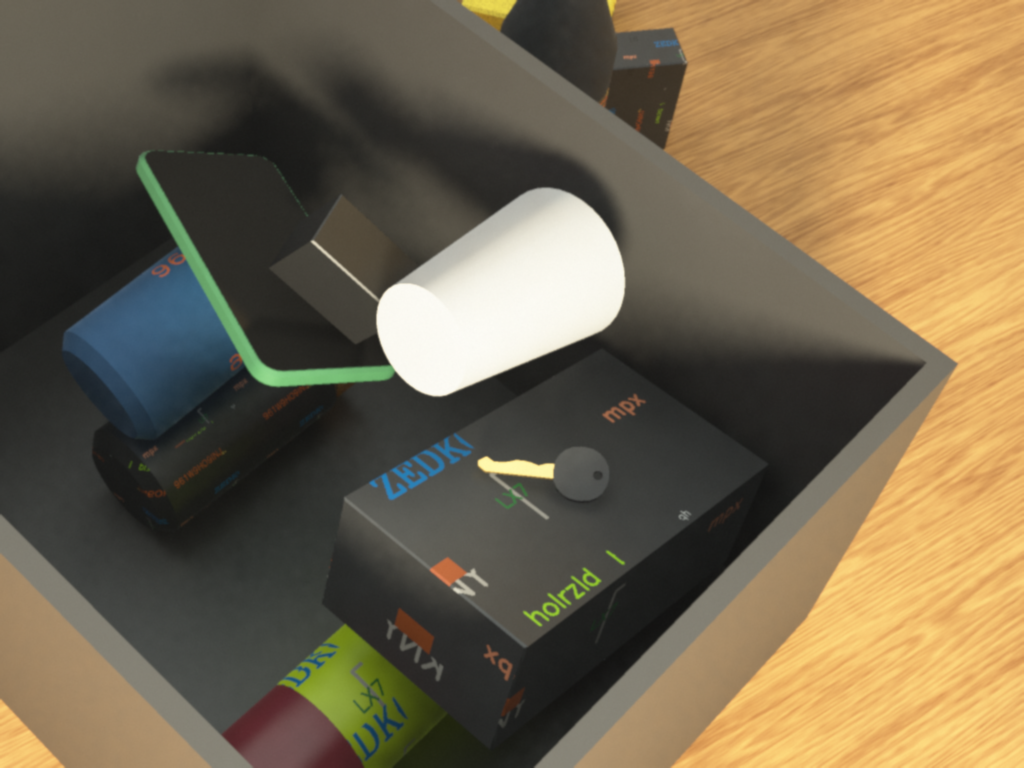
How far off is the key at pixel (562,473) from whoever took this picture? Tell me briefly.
Depth: 0.630 m.

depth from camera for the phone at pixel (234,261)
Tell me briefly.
0.646 m or so.

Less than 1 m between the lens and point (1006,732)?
Yes

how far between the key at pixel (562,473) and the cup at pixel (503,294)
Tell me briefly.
Estimated: 0.085 m.

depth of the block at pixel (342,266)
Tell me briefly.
Approximately 0.605 m.

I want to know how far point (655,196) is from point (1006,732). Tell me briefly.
Just about 0.320 m.

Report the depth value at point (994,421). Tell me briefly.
Roughly 0.842 m.

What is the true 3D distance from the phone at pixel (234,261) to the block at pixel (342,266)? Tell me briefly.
About 0.064 m.

